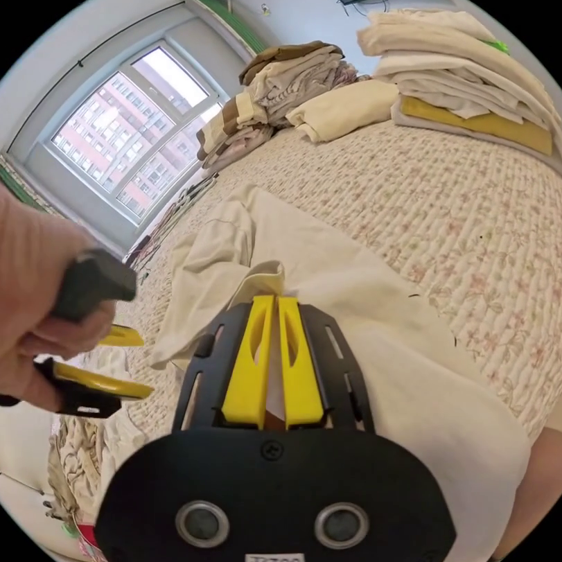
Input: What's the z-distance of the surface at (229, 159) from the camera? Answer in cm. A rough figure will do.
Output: 71 centimeters.
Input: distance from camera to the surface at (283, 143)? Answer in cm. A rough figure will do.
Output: 53 centimeters.
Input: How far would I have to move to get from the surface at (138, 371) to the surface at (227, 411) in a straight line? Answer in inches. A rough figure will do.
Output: 13 inches.
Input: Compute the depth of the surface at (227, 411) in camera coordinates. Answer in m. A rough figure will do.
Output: 0.06 meters.
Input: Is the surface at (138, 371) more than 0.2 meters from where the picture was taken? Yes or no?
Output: Yes.
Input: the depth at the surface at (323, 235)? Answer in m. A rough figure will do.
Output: 0.21 meters.
